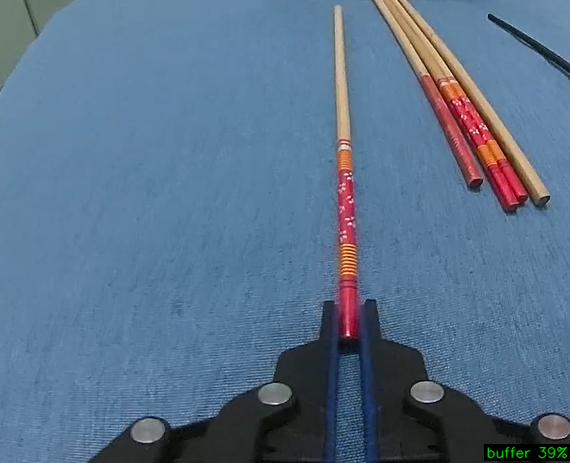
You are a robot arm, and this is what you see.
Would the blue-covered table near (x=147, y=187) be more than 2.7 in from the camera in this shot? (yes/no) Yes
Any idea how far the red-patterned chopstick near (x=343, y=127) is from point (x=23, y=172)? About 6.6 in
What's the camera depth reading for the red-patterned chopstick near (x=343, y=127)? About 7.0 in
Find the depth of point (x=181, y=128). About 7.5 in
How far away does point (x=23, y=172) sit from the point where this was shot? About 7.2 in
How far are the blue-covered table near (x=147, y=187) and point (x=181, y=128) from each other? About 1.5 in
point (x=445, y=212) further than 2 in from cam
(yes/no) Yes
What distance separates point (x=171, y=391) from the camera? About 4.6 in
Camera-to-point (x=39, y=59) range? About 10.4 in
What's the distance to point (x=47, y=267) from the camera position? About 5.8 in
